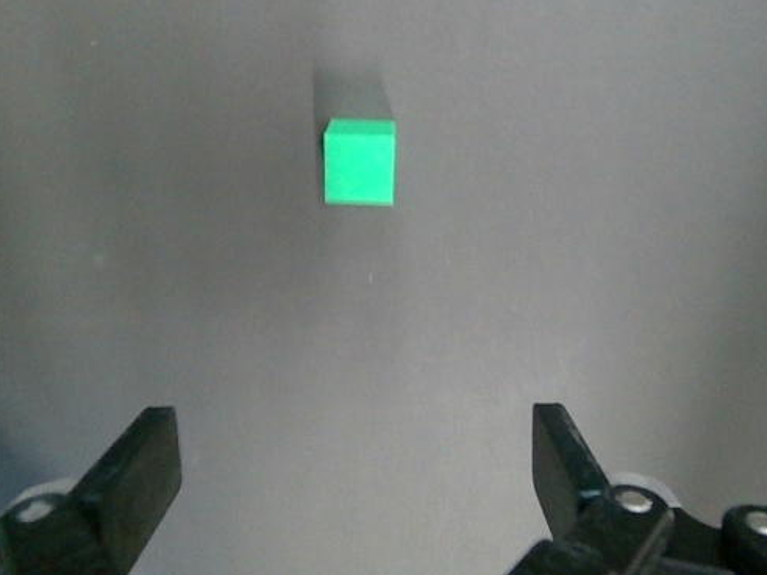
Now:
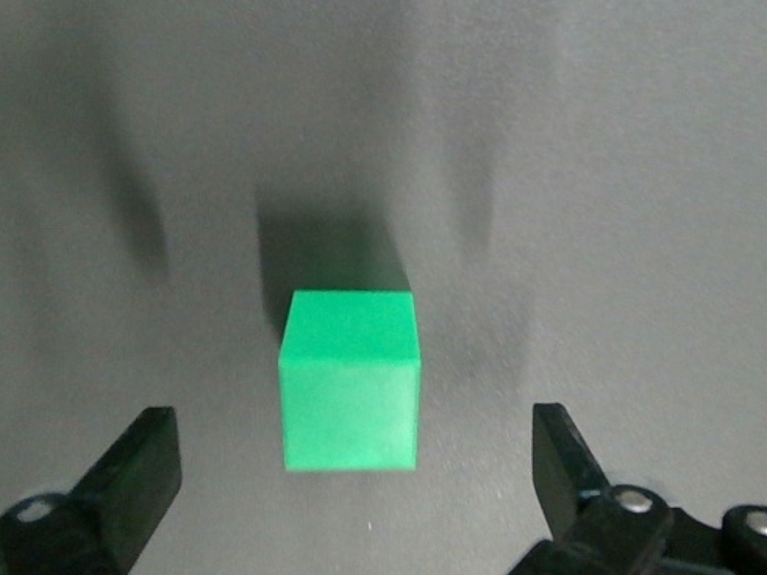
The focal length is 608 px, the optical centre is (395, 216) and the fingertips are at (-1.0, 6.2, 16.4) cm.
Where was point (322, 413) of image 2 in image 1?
[345, 164]
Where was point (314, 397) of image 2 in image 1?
[340, 155]
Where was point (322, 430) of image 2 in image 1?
[344, 175]
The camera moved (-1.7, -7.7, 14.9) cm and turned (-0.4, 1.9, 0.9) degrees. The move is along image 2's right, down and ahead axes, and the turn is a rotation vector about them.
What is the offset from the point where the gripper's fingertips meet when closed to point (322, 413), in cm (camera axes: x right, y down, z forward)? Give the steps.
Match in image 1: (345, 164)
Lens distortion: small
Corrected for the turn = (345, 164) rotated by (0.4, -1.9, -0.9) degrees = (324, 160)
Disparity in y = 160 - 413 = -253 px
Pixels from centre = 160 - 216 = -56 px
Depth = (focal length * move down - pixels from centre * move ahead) / disparity = (608 * (-7.7) - (-56) * 14.9) / (-253) = (-4681.6 - (-834.4)) / (-253) = -3847.2 / (-253) = 15.2 cm
Right of the camera = (x - centre x) * depth / focal length = (322 - 395) * 15.2 / 608 = -1.8 cm
Down from the camera = (y - centre y) * depth / focal length = (413 - 216) * 15.2 / 608 = 4.9 cm
From the fingertips = (right, down, depth) - fingertips = (-1.8, 4.9, 15.2) - (-1.0, 6.2, 16.4) = (-0.8, -1.3, -1.2) cm
If I closed now, would that point be between the fingertips? maybe
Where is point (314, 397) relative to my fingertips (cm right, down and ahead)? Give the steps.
Match in image 1: (340, 155)
Lens distortion: small
Corrected for the turn = (340, 155) rotated by (0.4, -1.9, -0.9) degrees = (319, 152)
Disparity in y = 152 - 397 = -245 px
Pixels from centre = 152 - 216 = -64 px
Depth = (focal length * move down - pixels from centre * move ahead) / disparity = (608 * (-7.7) - (-64) * 14.9) / (-245) = (-4681.6 - (-953.6)) / (-245) = -3728 / (-245) = 15.2 cm
Right of the camera = (x - centre x) * depth / focal length = (314 - 395) * 15.2 / 608 = -2.0 cm
Down from the camera = (y - centre y) * depth / focal length = (397 - 216) * 15.2 / 608 = 4.5 cm
From the fingertips = (right, down, depth) - fingertips = (-2.0, 4.5, 15.2) - (-1.0, 6.2, 16.4) = (-1.0, -1.7, -1.2) cm
If I closed now, would that point be between the fingertips? maybe
